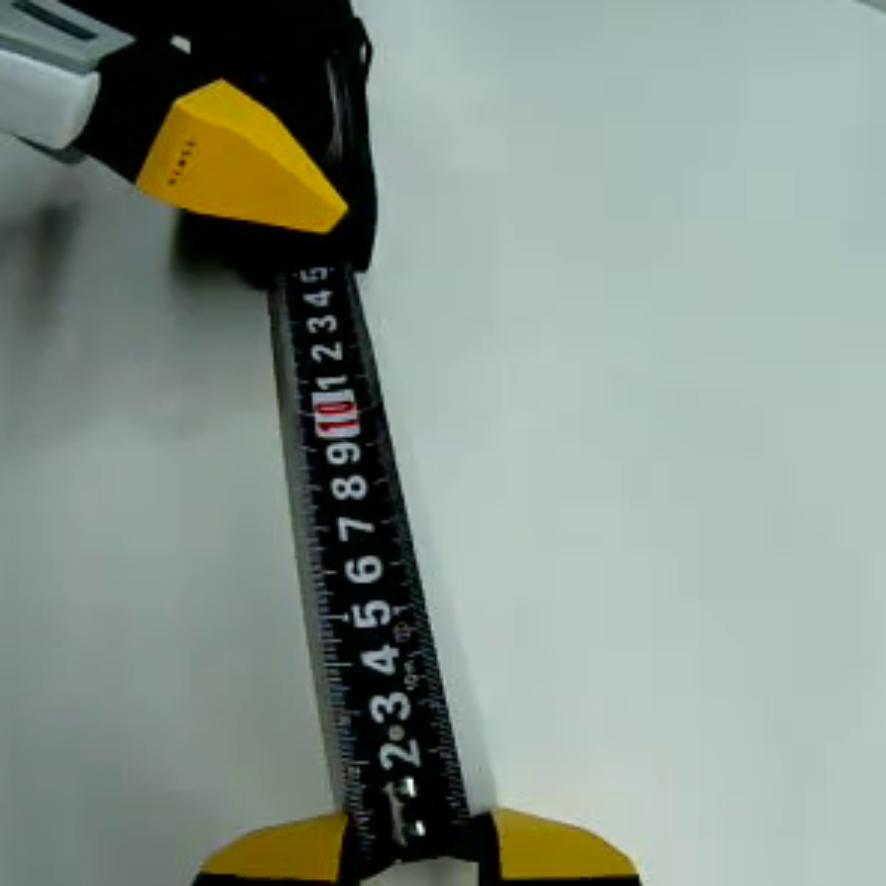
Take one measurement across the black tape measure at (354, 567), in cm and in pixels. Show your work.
Actual size ≈ 2.2 cm
Endpoints: (306, 578), (413, 556)
Size in the image = √((413 − 306)² + (578 − 556)²) = 109 px
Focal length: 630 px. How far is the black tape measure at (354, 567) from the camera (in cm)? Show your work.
Distance from the camera = focal length × actual size ÷ size in the image = 630 × 2.2 ÷ 109 = 12.7 cm
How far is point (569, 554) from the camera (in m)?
0.14
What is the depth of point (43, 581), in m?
0.14
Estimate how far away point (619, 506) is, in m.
0.15
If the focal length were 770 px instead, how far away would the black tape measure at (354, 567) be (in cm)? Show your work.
Distance from the camera = focal length × actual size ÷ size in the image = 770 × 2.2 ÷ 109 = 15.5 cm
